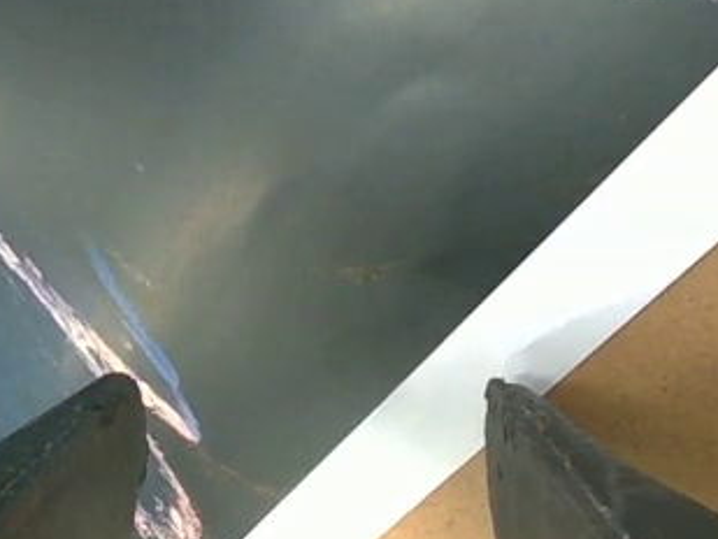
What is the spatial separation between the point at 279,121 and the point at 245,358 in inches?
1.72

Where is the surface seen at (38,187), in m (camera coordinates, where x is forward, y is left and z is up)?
(0.196, 0.063, 0.016)

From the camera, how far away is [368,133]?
0.15 meters

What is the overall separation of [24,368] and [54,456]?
11.5cm

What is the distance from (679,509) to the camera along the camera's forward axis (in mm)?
92

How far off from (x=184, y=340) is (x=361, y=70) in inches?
2.54

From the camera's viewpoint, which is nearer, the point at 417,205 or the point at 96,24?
the point at 417,205

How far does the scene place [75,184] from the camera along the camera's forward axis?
0.19 m

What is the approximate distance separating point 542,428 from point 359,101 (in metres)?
0.06

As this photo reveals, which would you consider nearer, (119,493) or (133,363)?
(119,493)

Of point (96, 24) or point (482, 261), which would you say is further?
point (96, 24)

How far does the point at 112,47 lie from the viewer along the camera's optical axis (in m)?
0.17

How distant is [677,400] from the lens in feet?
0.44

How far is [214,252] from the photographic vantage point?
174 millimetres

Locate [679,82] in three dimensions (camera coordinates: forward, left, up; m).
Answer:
(0.123, -0.039, 0.023)

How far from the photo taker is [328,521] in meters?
0.18

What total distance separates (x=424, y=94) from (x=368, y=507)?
0.07m

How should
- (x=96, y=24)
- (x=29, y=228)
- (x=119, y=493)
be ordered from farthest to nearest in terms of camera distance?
(x=29, y=228) → (x=96, y=24) → (x=119, y=493)

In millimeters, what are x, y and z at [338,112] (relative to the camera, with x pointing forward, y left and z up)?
(152, 3, 24)

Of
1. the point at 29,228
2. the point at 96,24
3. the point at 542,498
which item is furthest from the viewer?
the point at 29,228

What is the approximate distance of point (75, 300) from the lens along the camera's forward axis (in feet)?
0.65

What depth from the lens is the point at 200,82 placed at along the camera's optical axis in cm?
16.6

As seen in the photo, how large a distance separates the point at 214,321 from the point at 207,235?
0.02 m
